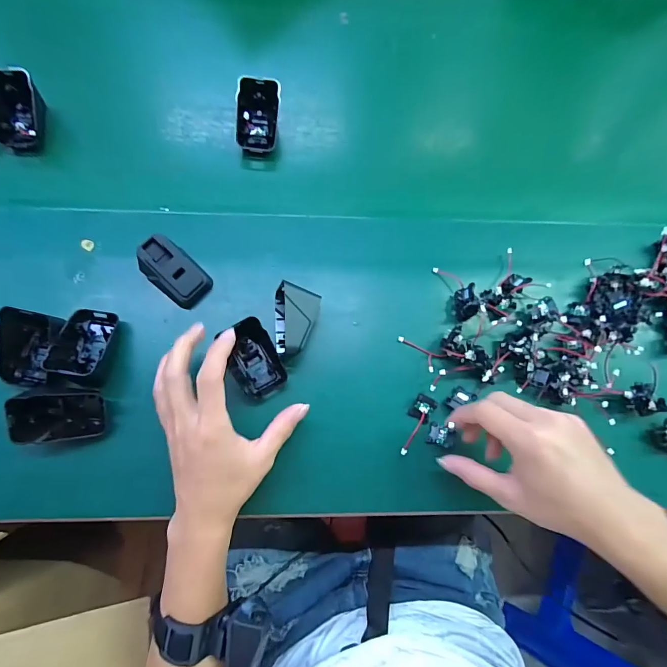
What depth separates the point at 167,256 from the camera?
356 millimetres

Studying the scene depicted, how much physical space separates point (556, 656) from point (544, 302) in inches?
36.34

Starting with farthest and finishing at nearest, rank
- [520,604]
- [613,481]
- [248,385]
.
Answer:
[520,604], [248,385], [613,481]

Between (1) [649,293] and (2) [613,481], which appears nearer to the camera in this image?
(2) [613,481]

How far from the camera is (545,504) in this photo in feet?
0.883

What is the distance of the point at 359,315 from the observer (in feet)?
1.284

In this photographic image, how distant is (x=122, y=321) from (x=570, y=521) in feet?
1.324

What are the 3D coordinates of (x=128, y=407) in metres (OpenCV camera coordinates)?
(-0.195, 0.071, 0.347)

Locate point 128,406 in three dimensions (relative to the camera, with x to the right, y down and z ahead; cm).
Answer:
(-19.4, 7.0, 34.7)

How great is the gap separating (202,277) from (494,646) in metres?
0.503

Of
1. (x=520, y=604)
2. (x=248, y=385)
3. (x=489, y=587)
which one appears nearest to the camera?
(x=248, y=385)

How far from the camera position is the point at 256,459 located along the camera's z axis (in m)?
0.302

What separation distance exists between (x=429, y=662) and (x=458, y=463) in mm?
199

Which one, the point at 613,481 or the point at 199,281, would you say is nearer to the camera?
the point at 613,481

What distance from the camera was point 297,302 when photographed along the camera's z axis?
343 mm

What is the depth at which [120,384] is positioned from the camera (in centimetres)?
34.8

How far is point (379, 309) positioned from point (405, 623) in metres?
0.332

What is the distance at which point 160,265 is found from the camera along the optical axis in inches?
13.79

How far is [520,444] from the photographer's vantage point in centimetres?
27.4

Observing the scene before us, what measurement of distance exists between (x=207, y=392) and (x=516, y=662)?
1.506 feet

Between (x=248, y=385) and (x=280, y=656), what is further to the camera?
(x=280, y=656)

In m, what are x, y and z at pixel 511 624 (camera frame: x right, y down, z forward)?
(0.460, 0.761, 0.959)

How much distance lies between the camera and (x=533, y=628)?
0.901m
